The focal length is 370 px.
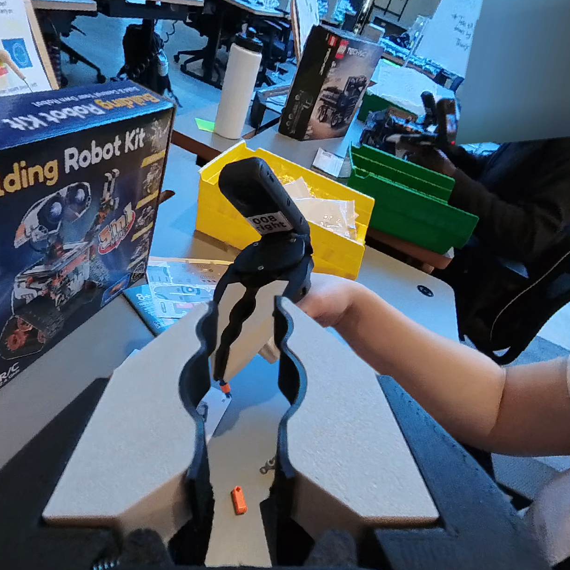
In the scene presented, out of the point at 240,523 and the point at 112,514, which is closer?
the point at 112,514

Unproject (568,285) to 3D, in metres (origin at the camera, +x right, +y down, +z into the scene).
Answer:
(0.826, 0.016, 1.215)

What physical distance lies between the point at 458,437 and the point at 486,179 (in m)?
0.946

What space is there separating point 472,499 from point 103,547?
0.208 ft

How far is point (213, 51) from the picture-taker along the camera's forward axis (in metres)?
4.318

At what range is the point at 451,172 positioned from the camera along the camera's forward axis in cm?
105.6

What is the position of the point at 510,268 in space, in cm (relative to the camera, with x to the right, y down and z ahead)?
(59.6, -3.0, 109.7)

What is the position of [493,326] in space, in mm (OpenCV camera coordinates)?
(690, 156, 1334)

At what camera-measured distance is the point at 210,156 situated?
3.060 ft

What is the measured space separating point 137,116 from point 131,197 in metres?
0.078

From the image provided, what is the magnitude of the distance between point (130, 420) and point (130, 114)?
330 millimetres

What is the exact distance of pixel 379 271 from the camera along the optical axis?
0.775m

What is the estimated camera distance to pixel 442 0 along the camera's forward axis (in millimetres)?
3369

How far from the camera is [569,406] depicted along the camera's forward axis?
1.250 feet

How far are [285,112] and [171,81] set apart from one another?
3.417m

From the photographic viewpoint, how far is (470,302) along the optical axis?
4.102ft

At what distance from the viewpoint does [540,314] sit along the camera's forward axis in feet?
4.100

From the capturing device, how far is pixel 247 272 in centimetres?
35.2

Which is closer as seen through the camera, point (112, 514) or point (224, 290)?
point (112, 514)

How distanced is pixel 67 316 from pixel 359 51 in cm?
111.1
